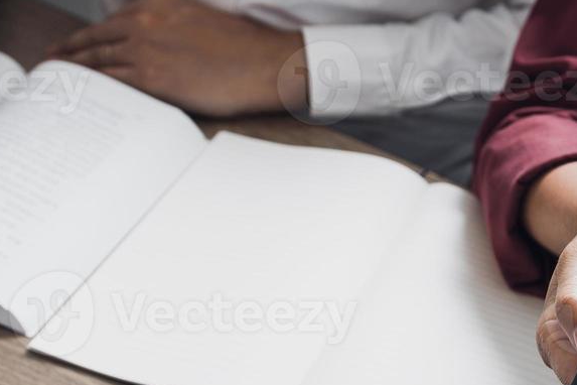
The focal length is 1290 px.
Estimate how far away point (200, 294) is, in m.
0.736
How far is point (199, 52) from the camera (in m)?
0.878
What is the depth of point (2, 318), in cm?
72.0
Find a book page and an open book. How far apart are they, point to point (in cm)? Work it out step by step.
Book page: pixel (241, 273), depth ≈ 74.6 cm
Open book: pixel (324, 306), depth ≈ 72.4 cm
Gap in the image plane ≈ 5.3 cm
Depth gap = 74.6 − 72.4 = 2.2 cm
Distance = √(gap in the image plane² + depth gap²) = √(5.3² + 2.2²) = 5.7 cm
